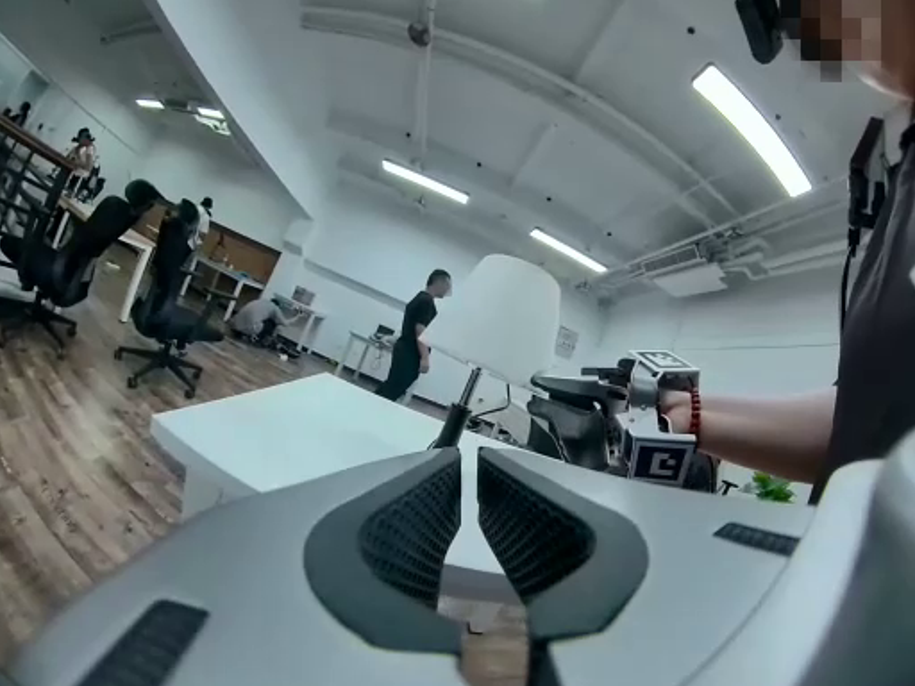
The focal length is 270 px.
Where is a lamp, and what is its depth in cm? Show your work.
Position in the image: (504, 320)
Opposite edges: (438, 314), (520, 385)
Span in pixels = sqrt((520 - 438)^2 + (385 - 314)^2) = 108 px
Actual span ≈ 15.6 cm
Distance = focal length * actual span / span in pixels = 270 * 15.6 / 108 = 39.0 cm
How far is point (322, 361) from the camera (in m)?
4.15
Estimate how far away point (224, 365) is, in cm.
208.4
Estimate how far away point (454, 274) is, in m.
4.75
